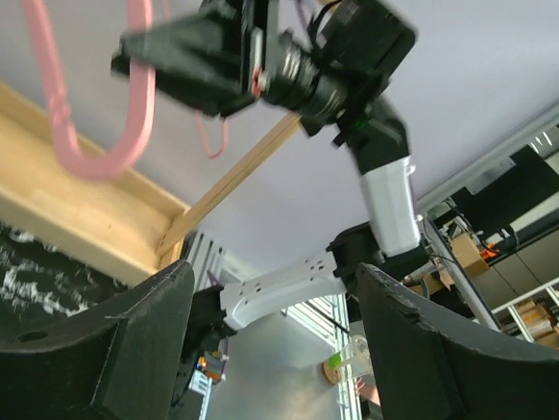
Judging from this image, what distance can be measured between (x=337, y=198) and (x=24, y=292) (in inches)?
24.88

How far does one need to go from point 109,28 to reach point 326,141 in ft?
1.538

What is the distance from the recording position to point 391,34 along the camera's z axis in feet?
1.025

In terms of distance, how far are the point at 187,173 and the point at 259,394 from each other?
0.497 meters

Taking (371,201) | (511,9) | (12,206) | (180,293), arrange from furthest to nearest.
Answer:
(511,9)
(12,206)
(371,201)
(180,293)

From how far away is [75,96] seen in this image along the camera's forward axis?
2.489 feet

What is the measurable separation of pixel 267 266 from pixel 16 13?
2.449 ft

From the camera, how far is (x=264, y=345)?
0.849m

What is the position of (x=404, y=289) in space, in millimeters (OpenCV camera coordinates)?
(36, 23, 108)

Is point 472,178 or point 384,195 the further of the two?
point 472,178

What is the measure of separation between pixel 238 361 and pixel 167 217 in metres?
0.357

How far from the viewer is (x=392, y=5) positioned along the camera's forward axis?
637 mm

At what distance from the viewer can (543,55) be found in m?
0.678

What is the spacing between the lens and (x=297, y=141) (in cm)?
80.7

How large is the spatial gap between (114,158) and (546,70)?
788 mm

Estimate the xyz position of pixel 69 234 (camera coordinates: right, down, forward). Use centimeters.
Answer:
(-34.2, 3.9, 60.7)

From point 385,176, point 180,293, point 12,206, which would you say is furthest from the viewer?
point 12,206

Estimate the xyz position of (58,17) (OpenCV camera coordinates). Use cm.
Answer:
(-40.3, -35.0, 68.2)

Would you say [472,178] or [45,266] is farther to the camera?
[472,178]

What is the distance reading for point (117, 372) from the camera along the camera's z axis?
0.254 ft

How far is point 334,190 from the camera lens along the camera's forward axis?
0.872 metres

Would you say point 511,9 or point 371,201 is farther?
point 511,9

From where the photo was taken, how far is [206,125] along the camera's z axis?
2.586 feet
